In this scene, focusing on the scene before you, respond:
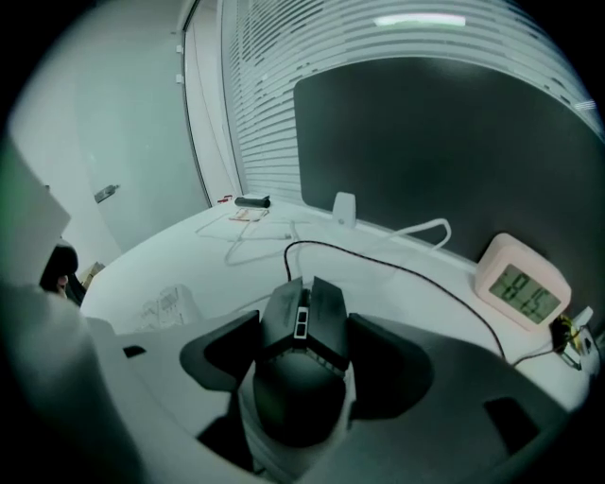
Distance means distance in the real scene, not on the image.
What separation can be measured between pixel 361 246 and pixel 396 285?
3.02 inches

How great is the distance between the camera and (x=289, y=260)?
7.35 inches

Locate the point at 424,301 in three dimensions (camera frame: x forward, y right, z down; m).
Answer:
(0.116, 0.127, 0.061)

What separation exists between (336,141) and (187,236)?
1.173 ft

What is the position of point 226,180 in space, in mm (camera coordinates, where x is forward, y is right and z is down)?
(1478, -905, -739)

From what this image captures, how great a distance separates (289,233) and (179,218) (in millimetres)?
1396

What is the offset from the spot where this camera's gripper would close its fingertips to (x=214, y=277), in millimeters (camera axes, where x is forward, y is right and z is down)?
(62, -112, -7)

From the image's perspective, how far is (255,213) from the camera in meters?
0.332

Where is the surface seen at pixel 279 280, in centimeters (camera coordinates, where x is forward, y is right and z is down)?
(16.0, -2.8, 4.3)

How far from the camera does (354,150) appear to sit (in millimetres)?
180

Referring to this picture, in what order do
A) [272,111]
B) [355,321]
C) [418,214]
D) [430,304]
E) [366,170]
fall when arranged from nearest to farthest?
[355,321], [430,304], [418,214], [366,170], [272,111]

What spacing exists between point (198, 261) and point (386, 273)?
0.883 ft

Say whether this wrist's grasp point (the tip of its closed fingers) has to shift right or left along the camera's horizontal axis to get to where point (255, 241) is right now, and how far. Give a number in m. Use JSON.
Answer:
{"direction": "left", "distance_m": 0.073}

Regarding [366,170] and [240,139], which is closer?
[366,170]

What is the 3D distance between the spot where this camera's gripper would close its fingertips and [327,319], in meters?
0.026

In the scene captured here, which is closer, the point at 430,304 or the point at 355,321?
the point at 355,321

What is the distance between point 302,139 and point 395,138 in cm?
15.6

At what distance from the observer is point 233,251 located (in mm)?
213

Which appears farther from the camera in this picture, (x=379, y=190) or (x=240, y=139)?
(x=240, y=139)

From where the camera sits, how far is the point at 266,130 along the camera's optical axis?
1.087ft

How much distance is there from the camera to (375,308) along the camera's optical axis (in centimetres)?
12.0

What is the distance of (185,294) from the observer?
0.380 feet

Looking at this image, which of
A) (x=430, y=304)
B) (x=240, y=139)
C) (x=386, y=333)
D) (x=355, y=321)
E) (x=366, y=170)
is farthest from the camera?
(x=240, y=139)

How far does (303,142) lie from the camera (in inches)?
8.88

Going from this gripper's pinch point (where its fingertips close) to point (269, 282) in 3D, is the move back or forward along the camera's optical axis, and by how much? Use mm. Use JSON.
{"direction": "forward", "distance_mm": 52}

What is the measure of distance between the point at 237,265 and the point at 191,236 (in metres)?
0.186

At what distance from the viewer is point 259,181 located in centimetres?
45.2
